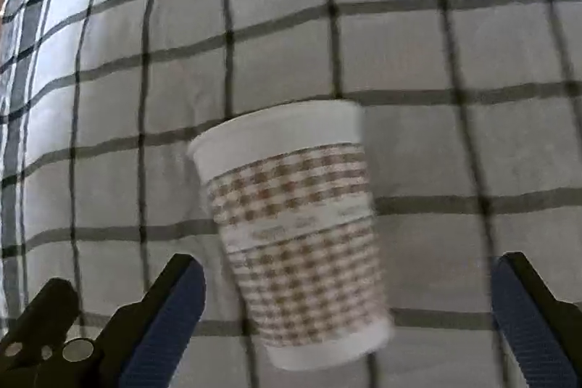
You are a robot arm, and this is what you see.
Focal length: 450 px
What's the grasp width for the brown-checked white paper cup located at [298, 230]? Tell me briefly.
Looks like 6 cm.
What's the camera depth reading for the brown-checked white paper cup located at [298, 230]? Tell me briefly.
It's roughly 15 cm from the lens.
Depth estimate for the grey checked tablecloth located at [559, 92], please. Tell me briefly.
Close to 20 cm.
